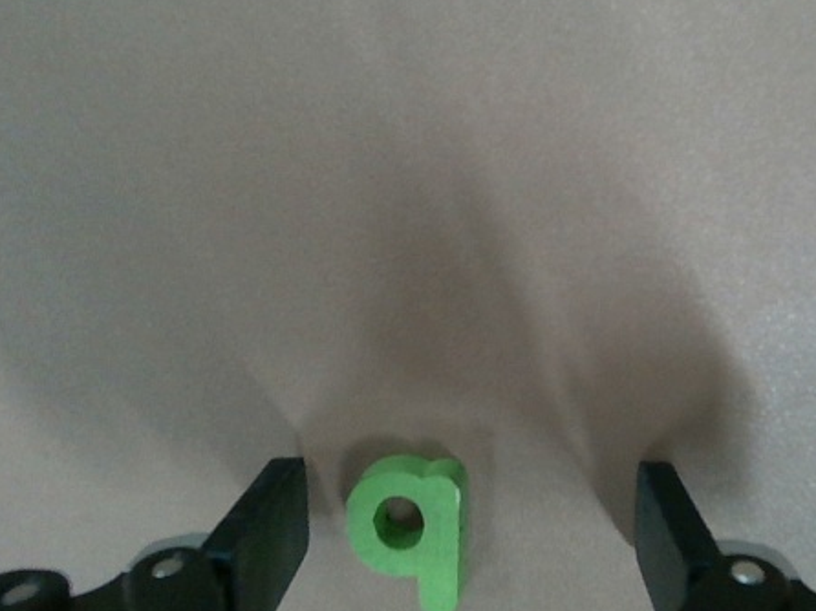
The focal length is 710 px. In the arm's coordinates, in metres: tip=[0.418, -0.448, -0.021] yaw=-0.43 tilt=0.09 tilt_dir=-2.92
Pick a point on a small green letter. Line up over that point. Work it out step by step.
Small green letter: at (401, 549)
Going straight down, the gripper lands at: (469, 515)
Error right in the image ≈ -0.011 m
Error up in the image ≈ 0.003 m
Image right, in the arm's axes = (cos(yaw), sin(yaw)) = (cos(-0.43), sin(-0.43)) = (0.909, -0.417)
Image up, in the arm's axes = (-sin(yaw), cos(yaw)) = (0.417, 0.909)
Move = error right × image right + error up × image up = -0.011 × (0.909, -0.417) + 0.003 × (0.417, 0.909) = (-0.009, 0.007) m
Goal = tip + move = (0.418, -0.448) + (-0.009, 0.007) = (0.409, -0.441) m
Length of the move = √((-0.009)² + 0.007²) = 0.011 m
Lined up already (within 0.02 m)? 0.011 < 0.02, so yes
